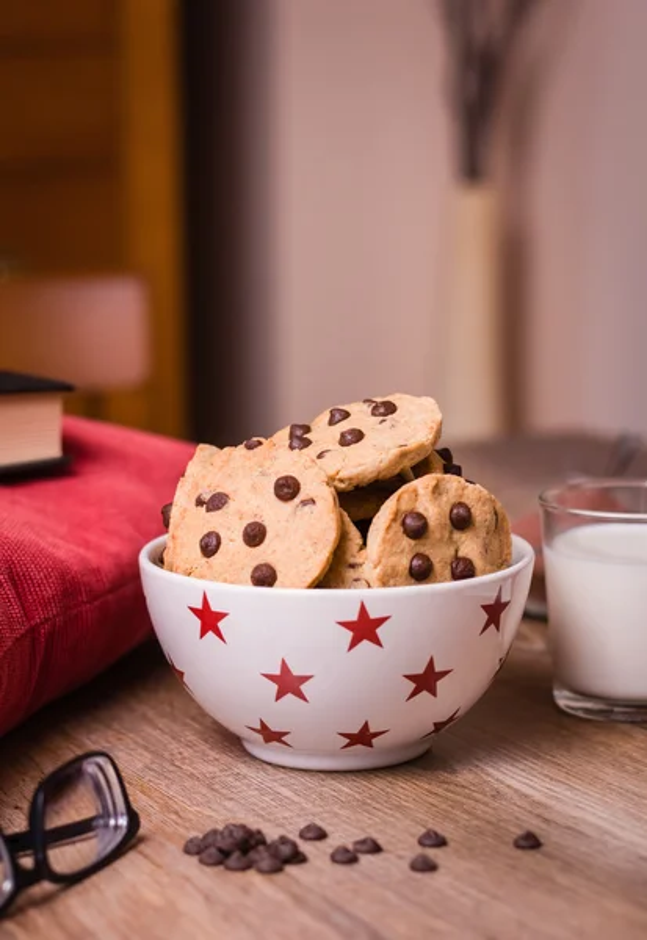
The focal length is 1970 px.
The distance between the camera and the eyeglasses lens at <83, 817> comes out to 665 millimetres.
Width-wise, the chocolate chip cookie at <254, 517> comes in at 58 millimetres.
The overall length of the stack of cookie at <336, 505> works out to 114 millimetres.
